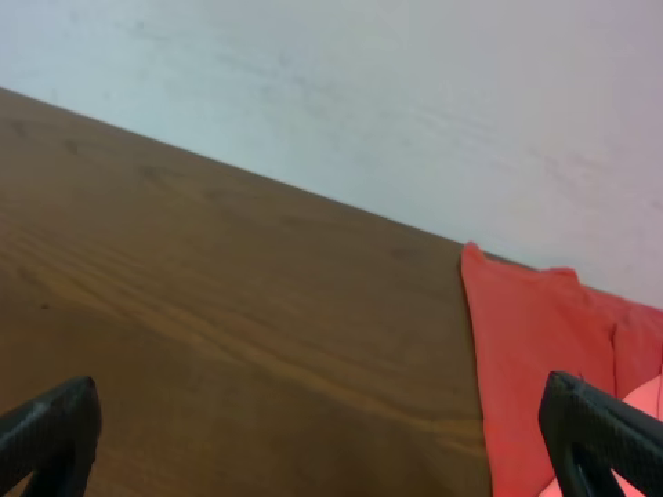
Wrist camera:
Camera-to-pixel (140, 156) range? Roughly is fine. 58 centimetres
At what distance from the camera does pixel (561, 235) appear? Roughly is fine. 57 centimetres
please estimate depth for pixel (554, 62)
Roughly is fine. 50 centimetres
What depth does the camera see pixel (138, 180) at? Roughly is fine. 52 centimetres
